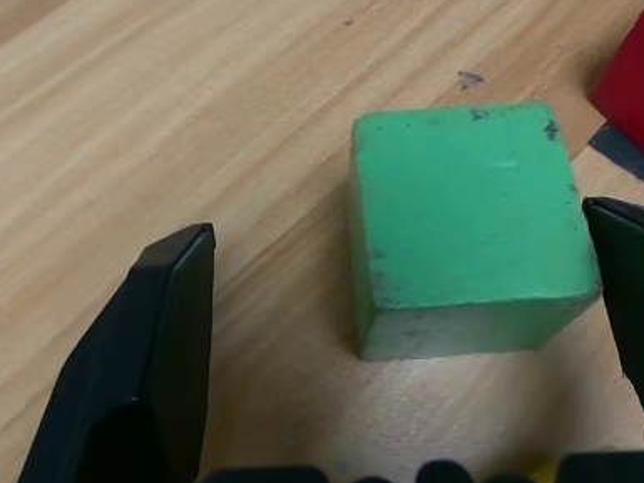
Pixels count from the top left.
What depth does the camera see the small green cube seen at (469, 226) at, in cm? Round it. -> It's 12 centimeters away.
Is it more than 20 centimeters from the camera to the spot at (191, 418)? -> nope
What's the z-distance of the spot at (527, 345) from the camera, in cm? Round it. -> The spot at (527, 345) sits about 14 centimeters away.
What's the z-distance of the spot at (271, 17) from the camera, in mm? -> It's about 182 millimeters away.
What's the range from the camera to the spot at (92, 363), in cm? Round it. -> I'd say 8 centimeters.
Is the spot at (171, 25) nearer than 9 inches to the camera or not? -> yep
